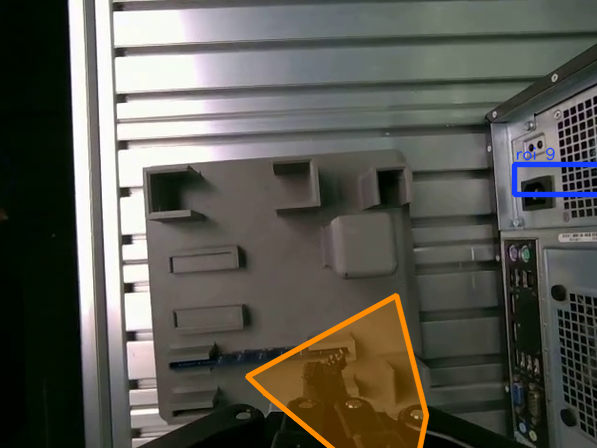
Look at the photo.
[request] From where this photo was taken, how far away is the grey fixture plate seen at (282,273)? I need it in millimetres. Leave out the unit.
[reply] 306
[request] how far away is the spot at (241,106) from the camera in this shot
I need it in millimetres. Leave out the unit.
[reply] 319
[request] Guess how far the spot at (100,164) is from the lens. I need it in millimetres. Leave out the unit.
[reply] 314
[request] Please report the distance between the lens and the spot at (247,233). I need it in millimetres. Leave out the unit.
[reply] 306
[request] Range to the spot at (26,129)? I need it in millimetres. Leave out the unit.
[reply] 1060
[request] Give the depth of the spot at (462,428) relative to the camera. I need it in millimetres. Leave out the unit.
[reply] 101
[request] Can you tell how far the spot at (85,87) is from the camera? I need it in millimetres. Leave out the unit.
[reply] 314
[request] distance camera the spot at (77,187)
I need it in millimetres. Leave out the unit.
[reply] 310
